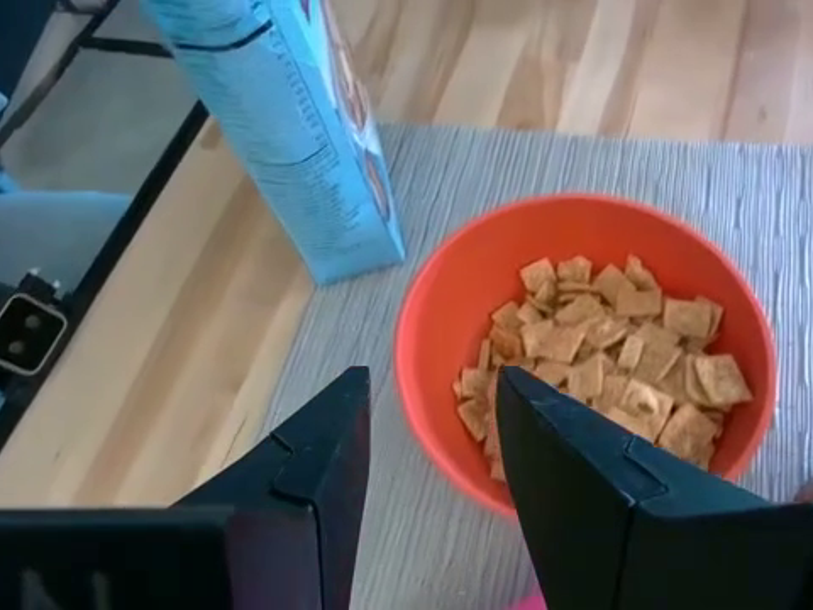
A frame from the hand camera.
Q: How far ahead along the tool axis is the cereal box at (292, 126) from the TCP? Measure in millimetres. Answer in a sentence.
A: For the fingertips to be even with the cereal box at (292, 126), the arm must advance 136 millimetres.
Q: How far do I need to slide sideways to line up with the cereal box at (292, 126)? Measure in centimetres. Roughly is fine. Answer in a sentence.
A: Measured left/right from the fingertips, the cereal box at (292, 126) sits 5 centimetres to the left.
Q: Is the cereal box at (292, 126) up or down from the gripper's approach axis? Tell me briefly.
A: You'd move up.
